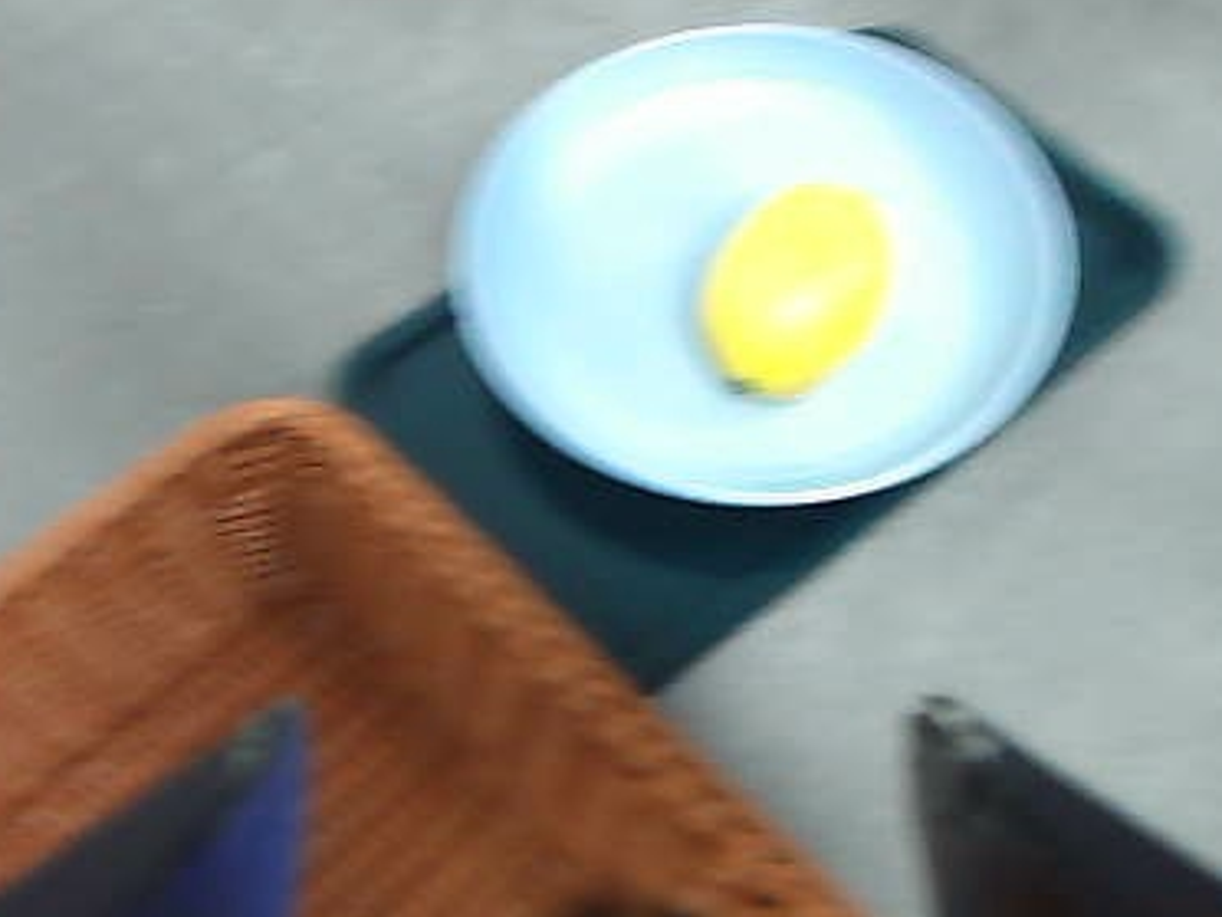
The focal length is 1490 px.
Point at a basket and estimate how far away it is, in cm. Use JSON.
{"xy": [514, 823], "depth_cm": 41.7}
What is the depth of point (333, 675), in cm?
44.9
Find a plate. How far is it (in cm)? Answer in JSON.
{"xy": [602, 202], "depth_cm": 54.3}
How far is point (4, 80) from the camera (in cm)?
61.2
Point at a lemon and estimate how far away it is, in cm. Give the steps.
Position in the image: (799, 281)
Endpoints: (720, 364), (875, 208)
Size in the image = √((875 − 720)² + (364 − 208)²) = 220 px
Actual size ≈ 7.0 cm
Depth = focal length × actual size ÷ size in the image = 1490 × 7.0 ÷ 220 = 47.4 cm
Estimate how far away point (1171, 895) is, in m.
0.08
